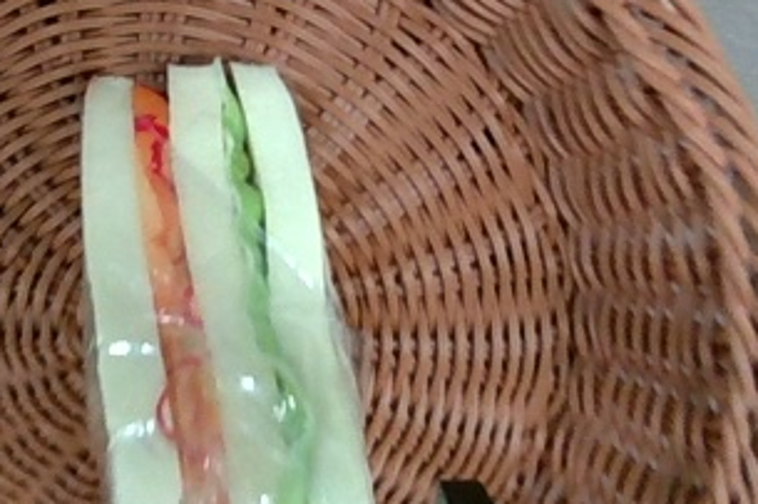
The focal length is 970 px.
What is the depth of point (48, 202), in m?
0.248
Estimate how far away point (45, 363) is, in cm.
25.8
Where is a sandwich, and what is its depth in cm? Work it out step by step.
Position in the image: (239, 490)
Edges: (104, 431), (358, 403)
Size in the image = √((358 − 104)² + (431 − 403)²) = 256 px
Real size ≈ 4.9 cm
Depth = focal length × real size / size in the image = 970 × 4.9 / 256 = 18.6 cm
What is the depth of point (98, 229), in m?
0.201
